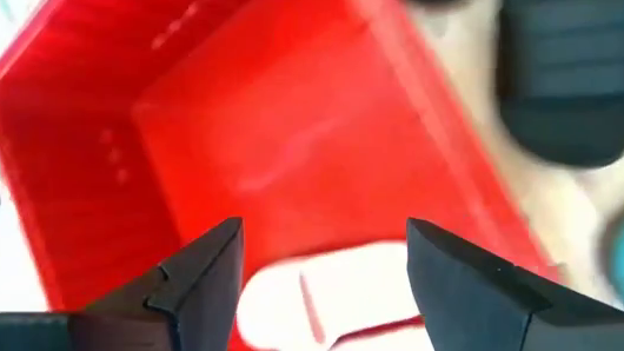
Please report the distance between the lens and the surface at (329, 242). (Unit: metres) Approximately 0.452 metres
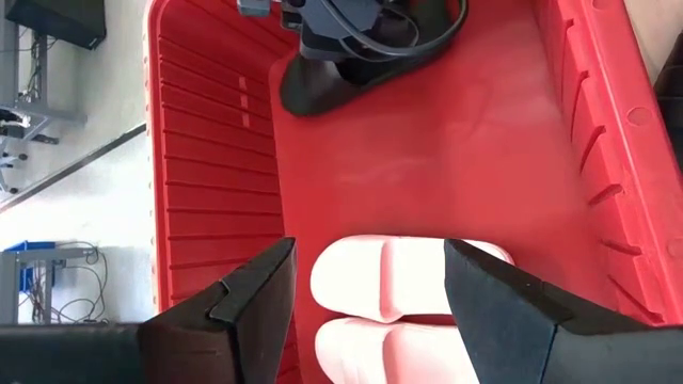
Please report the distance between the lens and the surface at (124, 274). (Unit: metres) Approximately 2.485 metres
